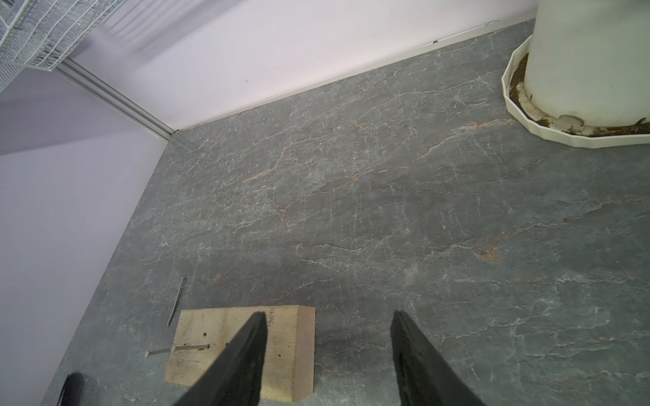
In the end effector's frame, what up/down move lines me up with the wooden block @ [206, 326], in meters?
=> You'd move 0.185 m down.
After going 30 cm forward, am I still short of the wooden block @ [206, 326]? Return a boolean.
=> False
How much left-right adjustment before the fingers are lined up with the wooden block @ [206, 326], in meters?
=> Should be 0.159 m to the left.
